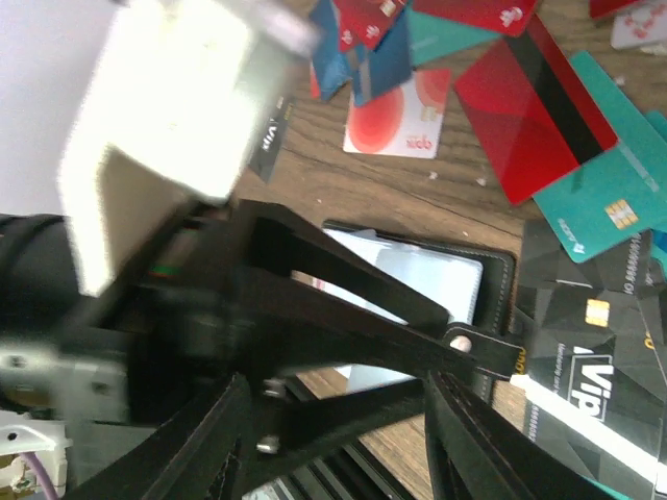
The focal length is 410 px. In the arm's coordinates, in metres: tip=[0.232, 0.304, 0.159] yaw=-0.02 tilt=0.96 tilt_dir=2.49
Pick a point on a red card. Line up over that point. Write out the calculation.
Red card: pixel (513, 16)
Where the gripper would land: (415, 377)
Gap right in the image ≈ -0.020 m (measured in the arm's xy plane; from this camera angle, the point appears right of the landing spot)
Gap up in the image ≈ 0.166 m
Image right, in the arm's axes = (cos(yaw), sin(yaw)) = (cos(-0.02), sin(-0.02)) = (1.000, -0.020)
Image up, in the arm's axes = (-sin(yaw), cos(yaw)) = (0.020, 1.000)
Move = gap right · image right + gap up · image up = -0.020 · (1.000, -0.020) + 0.166 · (0.020, 1.000) = (-0.017, 0.166) m
Goal = tip + move = (0.232, 0.304) + (-0.017, 0.166) = (0.215, 0.470) m
Length of the move = √((-0.017)² + 0.166²) = 0.167 m
Lined up already (within 0.02 m)? 0.167 ≥ 0.02, so no
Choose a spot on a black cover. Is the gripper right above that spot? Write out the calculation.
Black cover: pixel (492, 318)
Where the gripper would land: (415, 377)
Gap right in the image ≈ -0.038 m (measured in the arm's xy plane; from this camera angle, the point appears right of the landing spot)
Gap up in the image ≈ 0.006 m
Image right, in the arm's axes = (cos(yaw), sin(yaw)) = (cos(-0.02), sin(-0.02)) = (1.000, -0.020)
Image up, in the arm's axes = (-sin(yaw), cos(yaw)) = (0.020, 1.000)
Move = gap right · image right + gap up · image up = -0.038 · (1.000, -0.020) + 0.006 · (0.020, 1.000) = (-0.038, 0.007) m
Goal = tip + move = (0.232, 0.304) + (-0.038, 0.007) = (0.194, 0.311) m
Length of the move = √((-0.038)² + 0.007²) = 0.039 m
Lined up (within 0.02 m)? 0.039 ≥ 0.02, so no
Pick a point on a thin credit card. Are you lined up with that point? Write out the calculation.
Thin credit card: pixel (536, 119)
Where the gripper would land: (415, 377)
Gap right in the image ≈ -0.011 m (measured in the arm's xy plane; from this camera angle, the point appears right of the landing spot)
Gap up in the image ≈ 0.107 m
Image right, in the arm's axes = (cos(yaw), sin(yaw)) = (cos(-0.02), sin(-0.02)) = (1.000, -0.020)
Image up, in the arm's axes = (-sin(yaw), cos(yaw)) = (0.020, 1.000)
Move = gap right · image right + gap up · image up = -0.011 · (1.000, -0.020) + 0.107 · (0.020, 1.000) = (-0.009, 0.107) m
Goal = tip + move = (0.232, 0.304) + (-0.009, 0.107) = (0.223, 0.411) m
Length of the move = √((-0.009)² + 0.107²) = 0.107 m
Lined up (within 0.02 m)? 0.107 ≥ 0.02, so no
